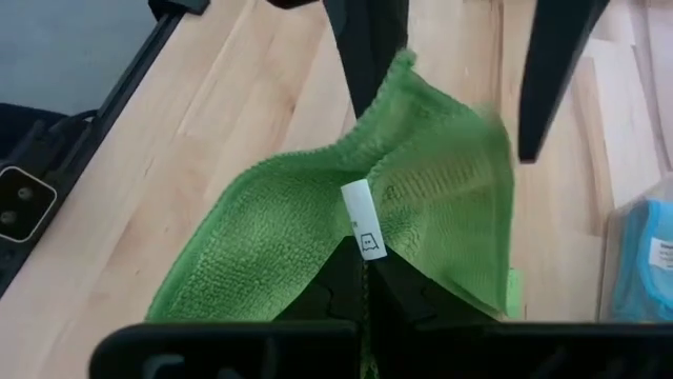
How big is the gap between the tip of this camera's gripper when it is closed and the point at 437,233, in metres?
0.030

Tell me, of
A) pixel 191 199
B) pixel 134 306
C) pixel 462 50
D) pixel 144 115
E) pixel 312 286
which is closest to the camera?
pixel 312 286

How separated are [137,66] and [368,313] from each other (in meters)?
0.349

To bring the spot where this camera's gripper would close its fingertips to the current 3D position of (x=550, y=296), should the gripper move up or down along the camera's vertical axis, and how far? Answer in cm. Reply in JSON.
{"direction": "down", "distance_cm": 5.7}

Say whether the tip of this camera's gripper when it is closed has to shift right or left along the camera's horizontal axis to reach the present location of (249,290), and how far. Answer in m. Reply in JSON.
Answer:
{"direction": "left", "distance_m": 0.038}

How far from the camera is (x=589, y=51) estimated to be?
354mm

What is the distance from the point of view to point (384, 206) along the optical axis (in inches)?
4.50

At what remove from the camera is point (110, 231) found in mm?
256

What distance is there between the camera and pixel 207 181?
0.276 metres

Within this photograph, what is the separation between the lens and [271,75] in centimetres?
32.8

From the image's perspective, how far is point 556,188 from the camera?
11.08 inches

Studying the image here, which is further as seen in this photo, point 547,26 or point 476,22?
point 476,22

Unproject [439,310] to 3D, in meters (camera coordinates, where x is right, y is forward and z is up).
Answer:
(0.019, 0.062, -0.022)

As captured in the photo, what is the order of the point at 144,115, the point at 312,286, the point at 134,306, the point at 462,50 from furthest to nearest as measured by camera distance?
the point at 462,50, the point at 144,115, the point at 134,306, the point at 312,286

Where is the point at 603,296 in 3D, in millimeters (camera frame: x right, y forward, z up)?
(193, 241, -75)

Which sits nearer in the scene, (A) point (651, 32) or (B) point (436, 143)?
(B) point (436, 143)

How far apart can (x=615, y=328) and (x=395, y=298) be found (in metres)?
0.038

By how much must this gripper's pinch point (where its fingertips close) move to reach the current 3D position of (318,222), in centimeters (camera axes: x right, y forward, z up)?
(-1.6, 0.7, 0.8)

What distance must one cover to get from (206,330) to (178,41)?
0.381 metres

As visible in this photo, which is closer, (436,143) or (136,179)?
(436,143)

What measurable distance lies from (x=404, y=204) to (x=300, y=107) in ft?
0.713

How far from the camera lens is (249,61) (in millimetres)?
334

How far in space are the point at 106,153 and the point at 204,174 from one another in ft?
0.290

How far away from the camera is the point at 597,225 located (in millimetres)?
268

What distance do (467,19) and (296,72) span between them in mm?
202

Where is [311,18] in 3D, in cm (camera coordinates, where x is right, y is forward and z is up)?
(-2.4, 36.4, 18.6)

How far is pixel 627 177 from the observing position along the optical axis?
0.288 meters
